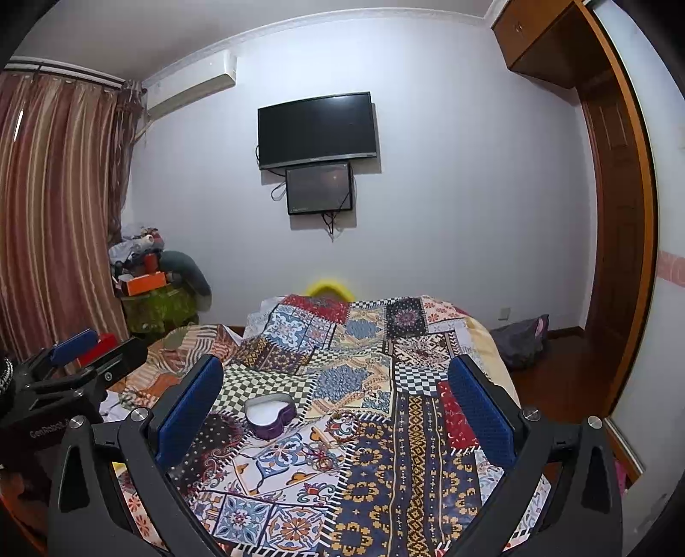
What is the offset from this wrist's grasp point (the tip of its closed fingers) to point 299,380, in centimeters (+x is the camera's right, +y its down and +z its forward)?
(-7.5, 17.5, 42.3)

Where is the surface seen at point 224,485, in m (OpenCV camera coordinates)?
(-0.139, 0.259, 0.245)

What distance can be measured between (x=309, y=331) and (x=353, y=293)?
873 millimetres

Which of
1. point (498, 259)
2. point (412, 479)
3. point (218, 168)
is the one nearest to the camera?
point (412, 479)

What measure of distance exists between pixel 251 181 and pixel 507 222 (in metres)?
1.681

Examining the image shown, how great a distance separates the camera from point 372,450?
1.032 feet

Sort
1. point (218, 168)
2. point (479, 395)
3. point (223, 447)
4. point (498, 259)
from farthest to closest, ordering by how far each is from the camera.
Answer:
1. point (218, 168)
2. point (498, 259)
3. point (223, 447)
4. point (479, 395)

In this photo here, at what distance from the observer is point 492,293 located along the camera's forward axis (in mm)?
1529

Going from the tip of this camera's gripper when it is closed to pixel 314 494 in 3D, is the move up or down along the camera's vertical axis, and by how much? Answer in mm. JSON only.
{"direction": "down", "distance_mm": 209}

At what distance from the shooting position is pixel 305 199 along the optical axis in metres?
1.500

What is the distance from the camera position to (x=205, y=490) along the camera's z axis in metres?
0.240

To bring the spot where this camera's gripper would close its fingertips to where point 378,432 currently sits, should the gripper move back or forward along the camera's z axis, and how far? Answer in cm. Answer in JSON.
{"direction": "forward", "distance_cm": 23.5}

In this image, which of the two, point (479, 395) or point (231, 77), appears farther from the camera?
point (231, 77)

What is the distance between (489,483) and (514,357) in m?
1.412

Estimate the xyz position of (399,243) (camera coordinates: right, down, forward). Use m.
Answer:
(0.396, -0.244, 1.555)

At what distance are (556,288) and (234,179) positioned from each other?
2417mm

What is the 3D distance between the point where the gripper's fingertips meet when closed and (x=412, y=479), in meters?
0.257

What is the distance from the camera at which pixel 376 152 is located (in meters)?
1.377

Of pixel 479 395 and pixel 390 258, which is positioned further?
pixel 390 258

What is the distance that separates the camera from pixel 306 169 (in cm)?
145.4

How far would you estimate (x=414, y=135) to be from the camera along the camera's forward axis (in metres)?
1.371

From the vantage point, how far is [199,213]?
5.558 feet

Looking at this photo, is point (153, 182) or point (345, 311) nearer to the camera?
point (345, 311)

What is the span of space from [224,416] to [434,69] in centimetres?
203.3

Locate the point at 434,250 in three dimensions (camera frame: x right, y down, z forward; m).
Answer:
(0.618, -0.200, 1.530)

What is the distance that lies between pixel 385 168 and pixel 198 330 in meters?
1.374

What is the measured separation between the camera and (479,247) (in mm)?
1473
